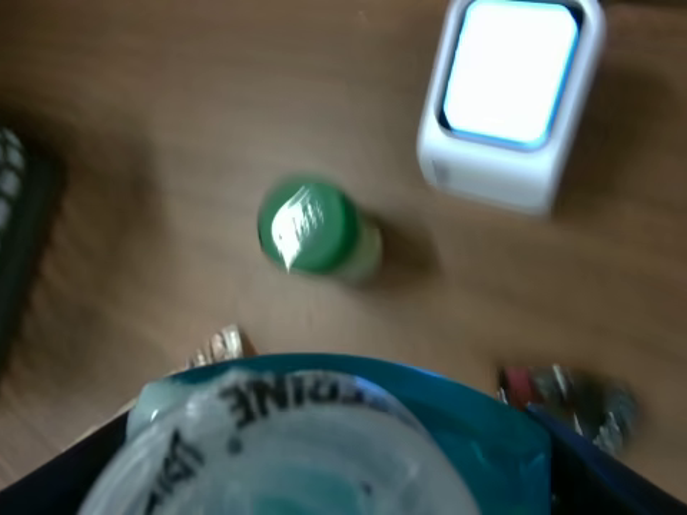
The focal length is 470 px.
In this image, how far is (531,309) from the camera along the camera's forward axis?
1.060 feet

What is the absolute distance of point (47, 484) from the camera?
0.06 m

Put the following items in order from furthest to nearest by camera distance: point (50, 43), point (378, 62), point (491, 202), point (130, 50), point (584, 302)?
point (50, 43)
point (130, 50)
point (378, 62)
point (491, 202)
point (584, 302)

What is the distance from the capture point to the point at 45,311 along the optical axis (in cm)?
50.7

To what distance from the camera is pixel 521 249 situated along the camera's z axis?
33.1 centimetres

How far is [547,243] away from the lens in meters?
0.33

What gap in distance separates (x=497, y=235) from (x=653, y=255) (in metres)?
0.10

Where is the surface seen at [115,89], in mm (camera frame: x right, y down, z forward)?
(-256, -189, 515)

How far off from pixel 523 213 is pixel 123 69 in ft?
1.49

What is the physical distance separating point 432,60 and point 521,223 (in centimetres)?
15.3

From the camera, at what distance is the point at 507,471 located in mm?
72

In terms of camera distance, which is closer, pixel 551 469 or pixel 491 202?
pixel 551 469

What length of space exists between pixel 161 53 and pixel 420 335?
0.40m

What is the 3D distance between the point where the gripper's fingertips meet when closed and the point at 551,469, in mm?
40

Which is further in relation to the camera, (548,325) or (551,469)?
(548,325)

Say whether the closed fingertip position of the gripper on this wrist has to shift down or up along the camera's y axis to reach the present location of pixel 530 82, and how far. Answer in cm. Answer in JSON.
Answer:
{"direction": "up", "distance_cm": 13.7}

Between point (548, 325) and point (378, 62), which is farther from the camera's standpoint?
point (378, 62)

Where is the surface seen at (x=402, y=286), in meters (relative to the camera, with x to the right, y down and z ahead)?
(0.046, 0.023, 0.360)

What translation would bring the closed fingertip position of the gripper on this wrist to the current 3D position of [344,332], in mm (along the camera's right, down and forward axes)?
(2, 25, 277)

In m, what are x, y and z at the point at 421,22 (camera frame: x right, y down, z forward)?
(0.065, -0.196, 0.385)

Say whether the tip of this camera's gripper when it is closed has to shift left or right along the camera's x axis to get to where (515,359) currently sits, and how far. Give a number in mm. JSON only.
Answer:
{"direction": "right", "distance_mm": 121}

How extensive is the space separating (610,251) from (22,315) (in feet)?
1.93

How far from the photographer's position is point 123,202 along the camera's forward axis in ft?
1.59

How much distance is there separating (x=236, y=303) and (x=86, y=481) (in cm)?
35.3

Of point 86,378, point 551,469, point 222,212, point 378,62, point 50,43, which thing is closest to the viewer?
point 551,469

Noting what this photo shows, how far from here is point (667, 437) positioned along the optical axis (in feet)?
0.93

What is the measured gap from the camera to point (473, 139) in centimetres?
29.0
